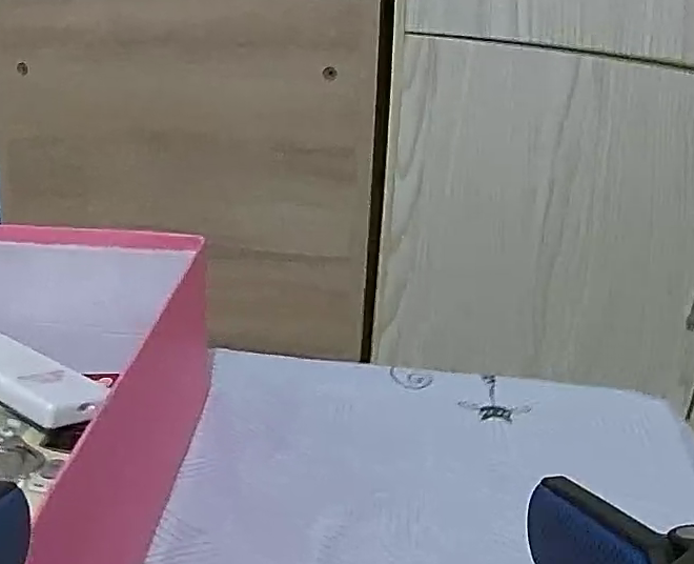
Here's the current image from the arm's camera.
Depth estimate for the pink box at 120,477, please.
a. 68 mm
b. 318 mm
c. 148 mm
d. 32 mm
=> b.
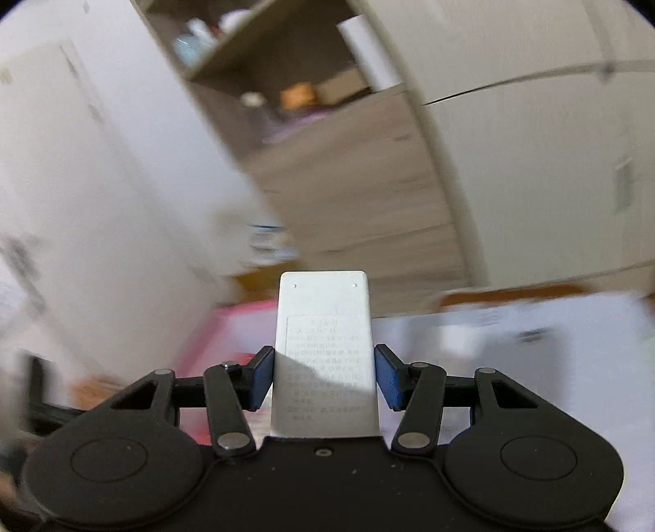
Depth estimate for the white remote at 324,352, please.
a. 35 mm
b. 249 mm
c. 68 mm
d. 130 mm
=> d.
